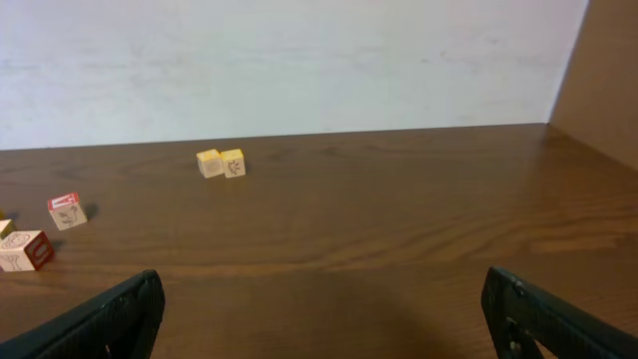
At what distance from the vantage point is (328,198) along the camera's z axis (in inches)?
16.49

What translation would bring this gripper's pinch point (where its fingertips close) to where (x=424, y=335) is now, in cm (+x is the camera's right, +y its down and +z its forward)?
(8.6, 9.1, 16.1)

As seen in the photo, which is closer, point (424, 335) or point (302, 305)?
point (424, 335)

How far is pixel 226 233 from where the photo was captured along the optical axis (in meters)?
0.36

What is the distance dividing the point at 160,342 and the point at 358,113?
0.45m

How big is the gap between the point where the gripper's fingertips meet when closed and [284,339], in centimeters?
19.1

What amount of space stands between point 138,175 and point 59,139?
0.699ft

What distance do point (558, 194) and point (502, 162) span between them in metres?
0.10

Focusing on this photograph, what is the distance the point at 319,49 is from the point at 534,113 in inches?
16.86

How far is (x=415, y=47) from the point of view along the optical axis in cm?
53.2

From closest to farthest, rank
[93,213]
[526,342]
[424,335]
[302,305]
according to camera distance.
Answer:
[526,342]
[424,335]
[302,305]
[93,213]

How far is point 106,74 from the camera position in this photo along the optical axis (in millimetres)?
515

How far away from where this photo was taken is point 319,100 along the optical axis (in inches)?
22.18

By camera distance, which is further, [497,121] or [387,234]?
[497,121]

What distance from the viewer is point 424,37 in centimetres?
52.5

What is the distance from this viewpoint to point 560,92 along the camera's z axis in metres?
0.59

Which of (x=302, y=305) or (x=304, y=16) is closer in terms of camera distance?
(x=302, y=305)

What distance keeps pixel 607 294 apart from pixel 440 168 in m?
0.24

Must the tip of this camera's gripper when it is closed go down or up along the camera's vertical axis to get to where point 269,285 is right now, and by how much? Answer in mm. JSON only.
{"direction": "down", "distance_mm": 66}

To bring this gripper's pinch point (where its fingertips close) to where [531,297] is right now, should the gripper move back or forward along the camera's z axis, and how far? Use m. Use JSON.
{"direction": "back", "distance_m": 0.020}

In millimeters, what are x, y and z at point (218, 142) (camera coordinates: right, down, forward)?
(-174, -64, 577)

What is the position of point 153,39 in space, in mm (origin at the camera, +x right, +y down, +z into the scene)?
(-252, -214, 495)

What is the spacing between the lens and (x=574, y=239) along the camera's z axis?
13.34 inches

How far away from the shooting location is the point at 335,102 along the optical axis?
1.863ft

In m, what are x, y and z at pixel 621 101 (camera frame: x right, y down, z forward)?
(0.459, -0.116, 0.482)

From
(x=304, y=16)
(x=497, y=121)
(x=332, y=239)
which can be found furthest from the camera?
(x=497, y=121)

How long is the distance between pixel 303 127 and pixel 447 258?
0.35 meters
